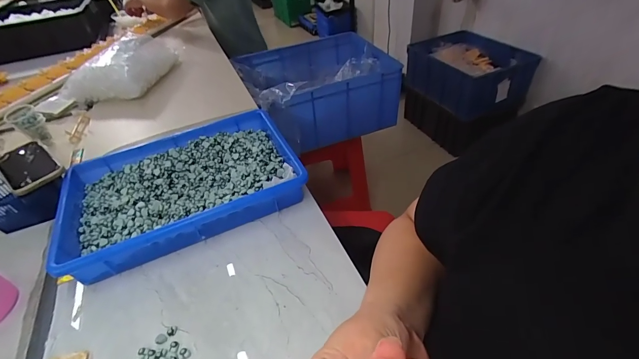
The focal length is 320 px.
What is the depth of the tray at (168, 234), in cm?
55.8
